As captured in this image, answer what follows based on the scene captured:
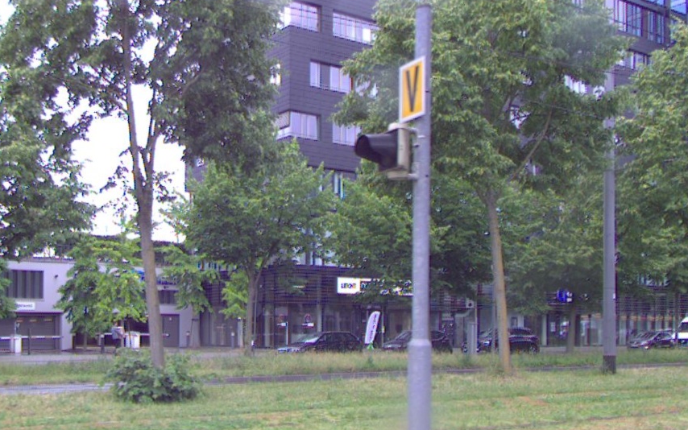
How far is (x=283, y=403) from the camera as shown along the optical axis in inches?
468

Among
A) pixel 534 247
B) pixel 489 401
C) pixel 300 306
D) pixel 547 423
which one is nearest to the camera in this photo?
pixel 547 423

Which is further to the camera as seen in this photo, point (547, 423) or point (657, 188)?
point (657, 188)

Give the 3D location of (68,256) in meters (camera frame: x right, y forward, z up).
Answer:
(-17.86, 49.58, -2.47)

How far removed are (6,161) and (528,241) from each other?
89.8 feet

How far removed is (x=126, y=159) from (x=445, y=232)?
866 inches

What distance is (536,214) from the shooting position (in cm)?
4176

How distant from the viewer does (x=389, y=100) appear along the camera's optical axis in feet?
18.9

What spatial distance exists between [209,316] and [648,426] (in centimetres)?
4691

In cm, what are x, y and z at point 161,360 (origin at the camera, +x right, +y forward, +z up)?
(-328, 1387, -249)

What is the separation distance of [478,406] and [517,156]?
10556mm

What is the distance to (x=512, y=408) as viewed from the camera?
39.4 ft

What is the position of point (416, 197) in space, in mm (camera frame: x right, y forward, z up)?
(492, 5808, 106)

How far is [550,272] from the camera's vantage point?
42449 mm

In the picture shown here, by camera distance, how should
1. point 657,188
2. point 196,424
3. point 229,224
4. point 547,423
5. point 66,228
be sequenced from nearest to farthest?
point 196,424 → point 547,423 → point 66,228 → point 657,188 → point 229,224

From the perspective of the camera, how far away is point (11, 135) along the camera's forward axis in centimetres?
2216

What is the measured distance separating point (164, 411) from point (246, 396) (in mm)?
3069

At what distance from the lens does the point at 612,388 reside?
16.2 meters

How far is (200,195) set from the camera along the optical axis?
2895 centimetres

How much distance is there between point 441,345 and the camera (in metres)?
32.0

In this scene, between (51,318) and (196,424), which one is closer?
(196,424)

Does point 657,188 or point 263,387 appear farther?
point 657,188

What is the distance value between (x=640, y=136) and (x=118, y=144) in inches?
680
